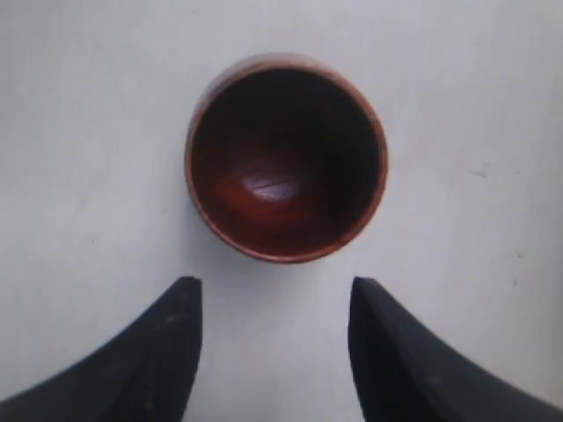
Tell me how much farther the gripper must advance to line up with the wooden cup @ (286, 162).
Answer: 3.7 in
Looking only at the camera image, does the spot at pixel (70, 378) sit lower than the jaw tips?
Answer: yes
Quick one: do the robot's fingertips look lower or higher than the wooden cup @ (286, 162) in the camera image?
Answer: lower
